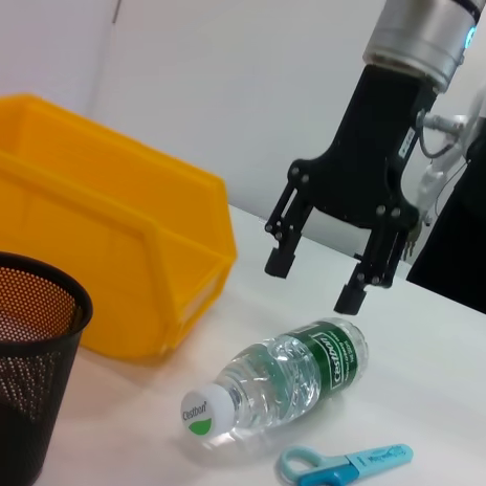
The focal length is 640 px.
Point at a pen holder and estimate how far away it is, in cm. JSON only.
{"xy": [32, 311], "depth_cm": 35.0}
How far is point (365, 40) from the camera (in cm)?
78.9
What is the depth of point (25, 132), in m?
0.542
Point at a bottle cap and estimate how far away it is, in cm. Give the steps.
Position in the image: (207, 406)
Edge pixels: (184, 421), (232, 402)
Apparent span = √((232 − 184)² + (421 − 402)²) = 52 px
Real span ≈ 3.2 cm
Distance from the camera = focal length × real span ÷ apparent span = 640 × 3.2 ÷ 52 = 39.4 cm
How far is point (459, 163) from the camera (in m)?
2.330
